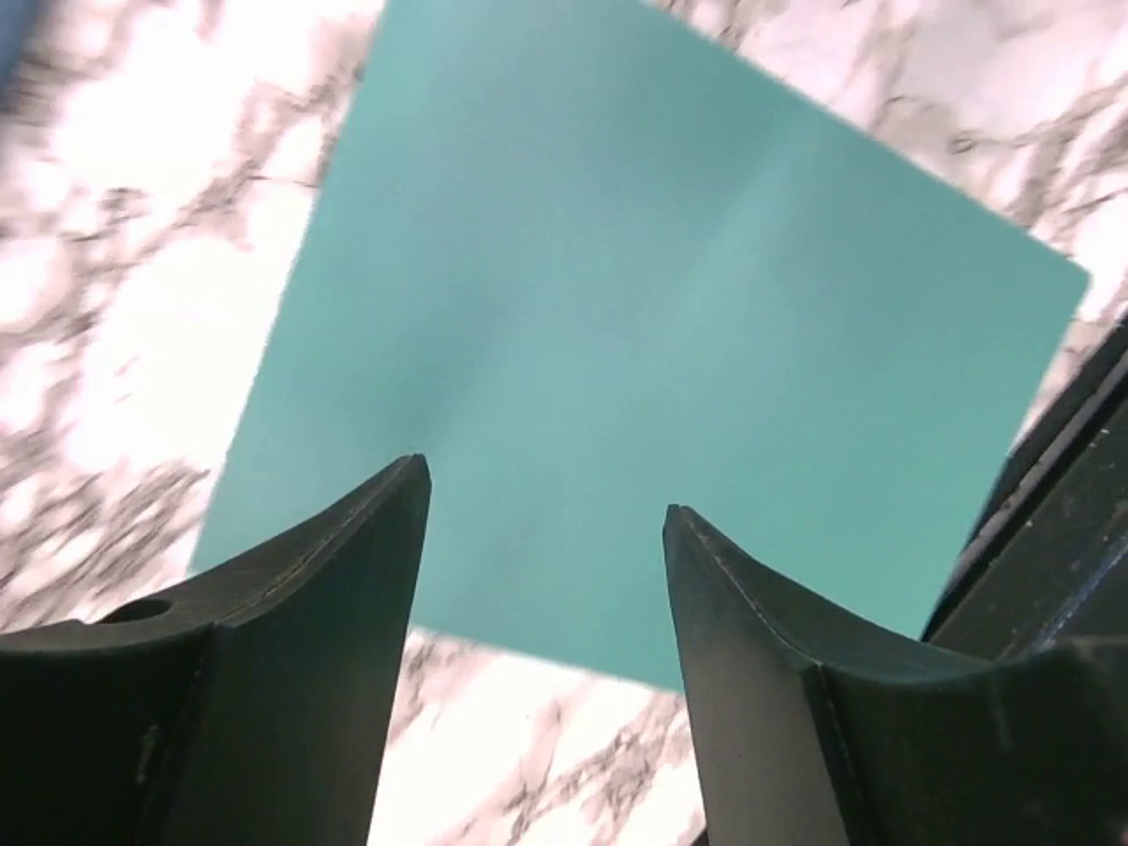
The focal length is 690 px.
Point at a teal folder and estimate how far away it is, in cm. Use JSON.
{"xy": [608, 277], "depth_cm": 25.4}
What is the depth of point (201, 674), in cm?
6.1
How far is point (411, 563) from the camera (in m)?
0.139
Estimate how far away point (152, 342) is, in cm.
22.6
